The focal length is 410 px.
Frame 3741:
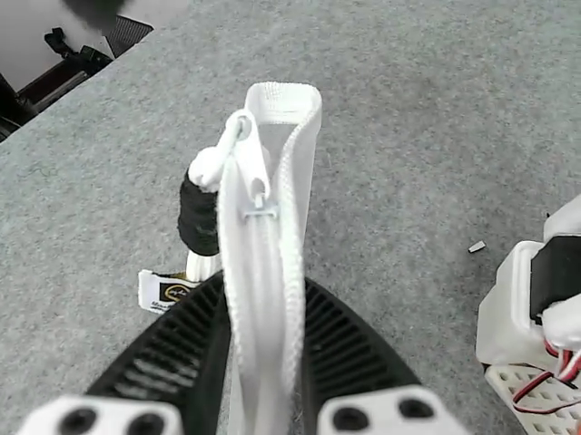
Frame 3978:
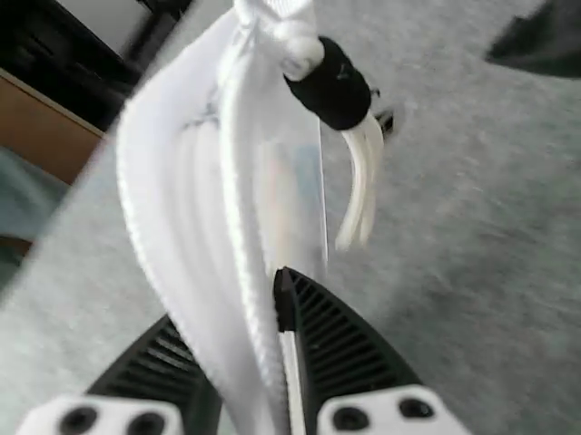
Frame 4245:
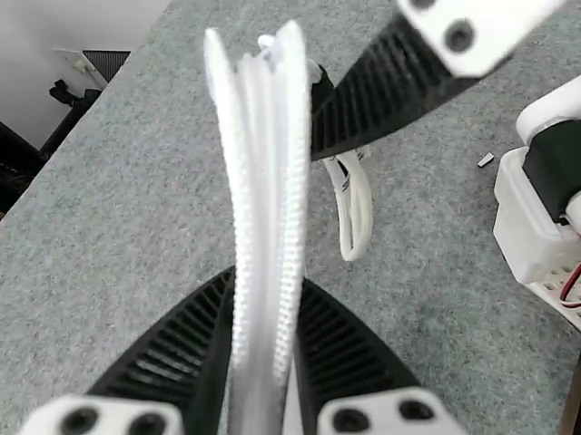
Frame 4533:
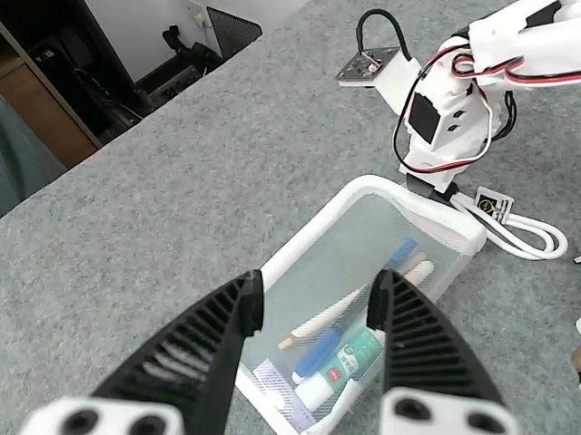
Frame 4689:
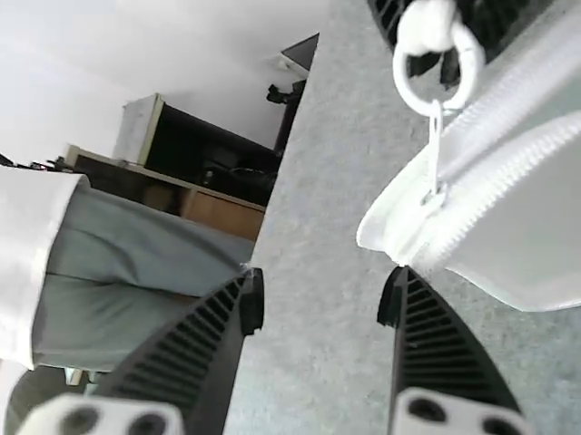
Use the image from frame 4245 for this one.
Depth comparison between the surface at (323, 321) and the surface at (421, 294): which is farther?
the surface at (421, 294)

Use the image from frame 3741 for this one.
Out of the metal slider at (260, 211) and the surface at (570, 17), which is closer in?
the metal slider at (260, 211)

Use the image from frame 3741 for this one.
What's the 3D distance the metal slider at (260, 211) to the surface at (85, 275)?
about 27.3 cm

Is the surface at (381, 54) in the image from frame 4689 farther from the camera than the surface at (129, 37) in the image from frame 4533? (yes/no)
no

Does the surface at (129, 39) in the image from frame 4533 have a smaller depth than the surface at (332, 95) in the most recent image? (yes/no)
no

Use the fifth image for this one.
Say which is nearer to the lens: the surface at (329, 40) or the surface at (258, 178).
the surface at (329, 40)

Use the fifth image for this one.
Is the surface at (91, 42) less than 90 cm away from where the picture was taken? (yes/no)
no

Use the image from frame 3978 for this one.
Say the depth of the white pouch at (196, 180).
about 9.9 cm

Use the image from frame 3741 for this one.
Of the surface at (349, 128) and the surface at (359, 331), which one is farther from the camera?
the surface at (349, 128)

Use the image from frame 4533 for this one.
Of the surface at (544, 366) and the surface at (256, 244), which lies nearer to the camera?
the surface at (544, 366)

